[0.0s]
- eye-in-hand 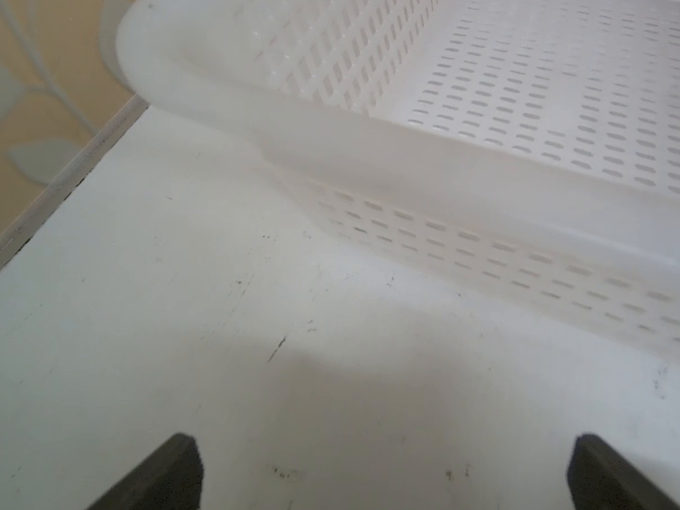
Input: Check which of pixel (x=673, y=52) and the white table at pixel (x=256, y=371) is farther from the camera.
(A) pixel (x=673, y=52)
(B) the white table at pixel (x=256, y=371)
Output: A
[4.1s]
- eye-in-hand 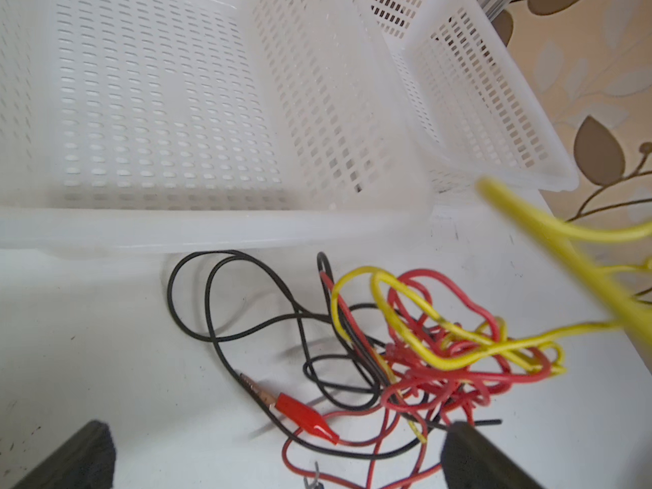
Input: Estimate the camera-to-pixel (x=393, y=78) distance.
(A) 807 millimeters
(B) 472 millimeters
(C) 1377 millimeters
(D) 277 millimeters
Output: D
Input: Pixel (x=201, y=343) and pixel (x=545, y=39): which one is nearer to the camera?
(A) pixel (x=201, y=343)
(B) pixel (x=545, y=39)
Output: A
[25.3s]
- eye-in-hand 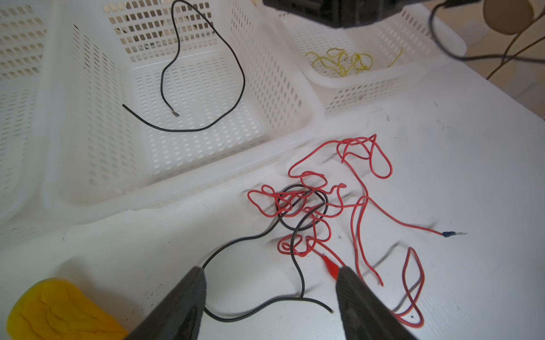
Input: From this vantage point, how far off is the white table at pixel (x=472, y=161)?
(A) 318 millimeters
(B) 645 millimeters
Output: A
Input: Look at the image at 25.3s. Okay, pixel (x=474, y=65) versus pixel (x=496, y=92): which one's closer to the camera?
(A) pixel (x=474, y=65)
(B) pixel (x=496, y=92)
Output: B
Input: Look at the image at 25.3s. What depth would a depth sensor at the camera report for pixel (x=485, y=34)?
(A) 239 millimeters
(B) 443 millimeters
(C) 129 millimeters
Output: B
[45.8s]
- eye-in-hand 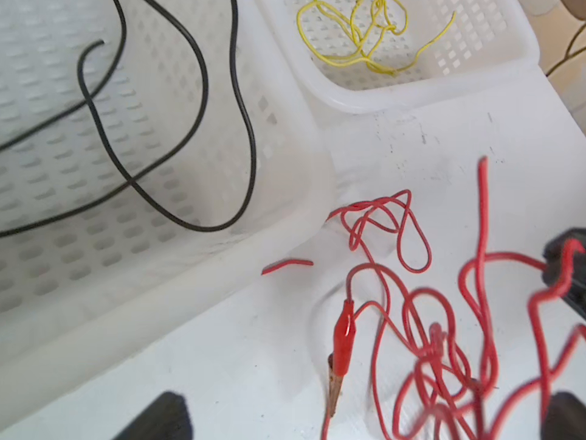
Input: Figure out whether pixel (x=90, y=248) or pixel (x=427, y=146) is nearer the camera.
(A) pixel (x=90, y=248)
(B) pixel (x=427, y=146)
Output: A
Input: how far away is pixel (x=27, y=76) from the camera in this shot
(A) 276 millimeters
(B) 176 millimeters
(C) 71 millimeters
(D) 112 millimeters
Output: A
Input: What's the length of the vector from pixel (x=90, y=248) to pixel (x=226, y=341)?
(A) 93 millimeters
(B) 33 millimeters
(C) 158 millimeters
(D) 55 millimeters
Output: A
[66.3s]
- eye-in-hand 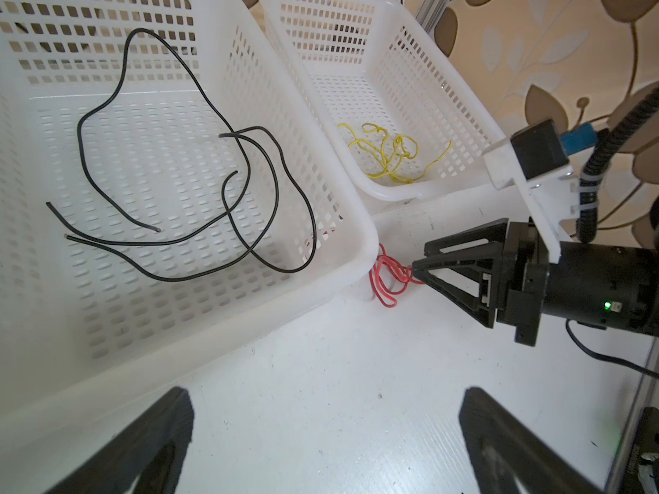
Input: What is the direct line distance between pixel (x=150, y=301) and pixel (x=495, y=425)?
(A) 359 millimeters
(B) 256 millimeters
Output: B
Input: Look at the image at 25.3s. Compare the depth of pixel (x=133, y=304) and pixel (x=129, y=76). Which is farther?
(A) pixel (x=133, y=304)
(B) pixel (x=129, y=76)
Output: B
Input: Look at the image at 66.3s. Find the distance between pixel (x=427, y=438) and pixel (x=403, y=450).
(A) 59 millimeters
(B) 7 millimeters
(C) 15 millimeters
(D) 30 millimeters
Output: D
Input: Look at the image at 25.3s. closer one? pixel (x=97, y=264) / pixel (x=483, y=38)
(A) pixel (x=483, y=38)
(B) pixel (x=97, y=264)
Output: B
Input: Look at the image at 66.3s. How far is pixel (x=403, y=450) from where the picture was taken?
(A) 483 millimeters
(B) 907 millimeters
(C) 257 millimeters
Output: C
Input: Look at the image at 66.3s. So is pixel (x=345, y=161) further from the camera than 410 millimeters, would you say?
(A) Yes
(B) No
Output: B
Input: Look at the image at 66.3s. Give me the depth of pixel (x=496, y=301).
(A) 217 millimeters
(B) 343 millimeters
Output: A
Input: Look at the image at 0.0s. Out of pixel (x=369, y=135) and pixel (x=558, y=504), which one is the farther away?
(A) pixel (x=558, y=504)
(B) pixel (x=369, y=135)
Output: A
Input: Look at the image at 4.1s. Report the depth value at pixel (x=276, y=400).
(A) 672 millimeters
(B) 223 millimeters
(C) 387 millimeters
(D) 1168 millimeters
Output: B
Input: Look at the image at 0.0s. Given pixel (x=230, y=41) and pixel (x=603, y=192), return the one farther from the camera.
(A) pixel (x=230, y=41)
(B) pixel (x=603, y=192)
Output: A
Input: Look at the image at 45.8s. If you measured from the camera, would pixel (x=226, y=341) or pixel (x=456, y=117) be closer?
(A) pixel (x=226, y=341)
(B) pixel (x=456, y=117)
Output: A
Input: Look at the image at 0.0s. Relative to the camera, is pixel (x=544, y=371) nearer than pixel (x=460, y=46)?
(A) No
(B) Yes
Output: B
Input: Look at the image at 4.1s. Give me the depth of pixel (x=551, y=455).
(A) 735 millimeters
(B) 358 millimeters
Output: B
